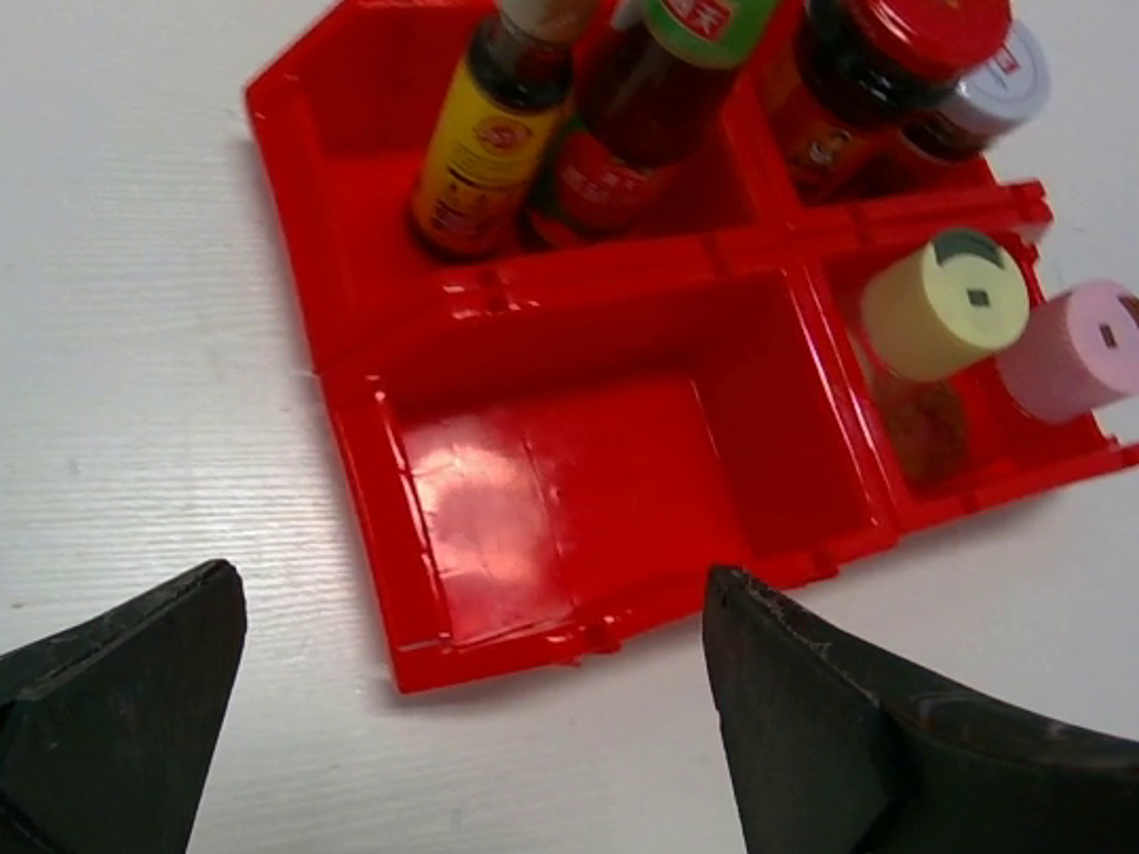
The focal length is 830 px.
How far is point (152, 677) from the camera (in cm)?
11.1
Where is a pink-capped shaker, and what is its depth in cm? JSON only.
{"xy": [1089, 353], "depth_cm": 29.6}
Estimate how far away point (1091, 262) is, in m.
0.47
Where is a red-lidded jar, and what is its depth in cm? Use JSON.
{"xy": [882, 49], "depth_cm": 27.6}
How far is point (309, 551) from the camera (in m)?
0.31
